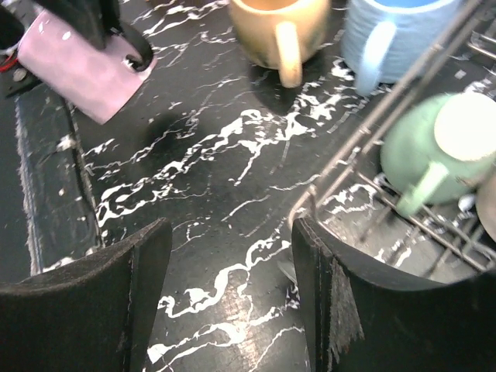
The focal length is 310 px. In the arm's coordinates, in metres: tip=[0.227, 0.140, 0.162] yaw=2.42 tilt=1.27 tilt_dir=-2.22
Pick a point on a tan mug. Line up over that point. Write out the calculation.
Tan mug: pixel (280, 32)
Where the gripper would land: (270, 264)
Error right in the image ≈ 0.026 m
Error up in the image ≈ 0.191 m
Image right, in the arm's axes = (cos(yaw), sin(yaw)) = (cos(2.42), sin(2.42)) = (-0.751, 0.661)
Image up, in the arm's axes = (-sin(yaw), cos(yaw)) = (-0.661, -0.751)
Move = error right × image right + error up × image up = 0.026 × (-0.751, 0.661) + 0.191 × (-0.661, -0.751) = (-0.146, -0.126) m
Goal = tip + move = (0.227, 0.140) + (-0.146, -0.126) = (0.081, 0.014) m
Length of the move = √((-0.146)² + (-0.126)²) = 0.193 m
Already lined up (within 0.02 m)? 0.193 ≥ 0.02, so no
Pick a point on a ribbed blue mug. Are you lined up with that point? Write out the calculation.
Ribbed blue mug: pixel (388, 32)
Where the gripper would land: (270, 264)
Error right in the image ≈ 0.115 m
Error up in the image ≈ 0.172 m
Image right, in the arm's axes = (cos(yaw), sin(yaw)) = (cos(2.42), sin(2.42)) = (-0.751, 0.661)
Image up, in the arm's axes = (-sin(yaw), cos(yaw)) = (-0.661, -0.751)
Move = error right × image right + error up × image up = 0.115 × (-0.751, 0.661) + 0.172 × (-0.661, -0.751) = (-0.200, -0.053) m
Goal = tip + move = (0.227, 0.140) + (-0.200, -0.053) = (0.027, 0.087) m
Length of the move = √((-0.200)² + (-0.053)²) = 0.207 m
Lined up (within 0.02 m)? 0.207 ≥ 0.02, so no
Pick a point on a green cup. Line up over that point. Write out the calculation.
Green cup: pixel (438, 151)
Where the gripper would land: (270, 264)
Error right in the image ≈ 0.132 m
Error up in the image ≈ 0.063 m
Image right, in the arm's axes = (cos(yaw), sin(yaw)) = (cos(2.42), sin(2.42)) = (-0.751, 0.661)
Image up, in the arm's axes = (-sin(yaw), cos(yaw)) = (-0.661, -0.751)
Move = error right × image right + error up × image up = 0.132 × (-0.751, 0.661) + 0.063 × (-0.661, -0.751) = (-0.141, 0.040) m
Goal = tip + move = (0.227, 0.140) + (-0.141, 0.040) = (0.086, 0.180) m
Length of the move = √((-0.141)² + 0.040²) = 0.147 m
Already lined up (within 0.02 m)? 0.147 ≥ 0.02, so no
